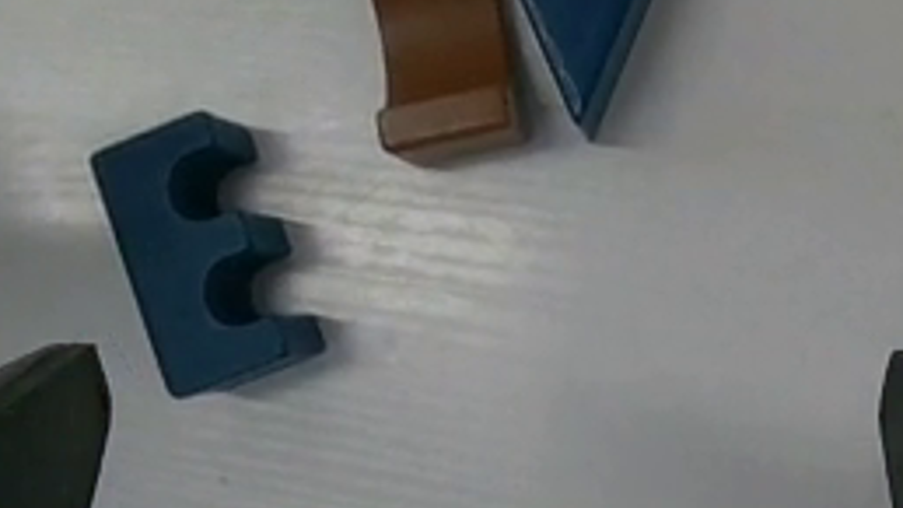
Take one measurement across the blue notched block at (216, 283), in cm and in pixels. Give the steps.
Actual size ≈ 5.9 cm
Edges: (161, 129), (251, 379)
Size in pixels = sqrt((251 - 161)^2 + (379 - 129)^2) = 266 px
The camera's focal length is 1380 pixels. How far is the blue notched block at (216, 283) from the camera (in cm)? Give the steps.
Depth = focal length * actual size / size in pixels = 1380 * 5.9 / 266 = 30.6 cm
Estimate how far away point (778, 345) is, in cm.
31.3
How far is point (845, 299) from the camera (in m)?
0.312
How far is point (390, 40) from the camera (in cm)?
31.9
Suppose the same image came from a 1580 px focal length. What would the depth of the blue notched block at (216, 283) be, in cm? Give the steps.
Depth = focal length * actual size / size in pixels = 1580 * 5.9 / 266 = 35.0 cm
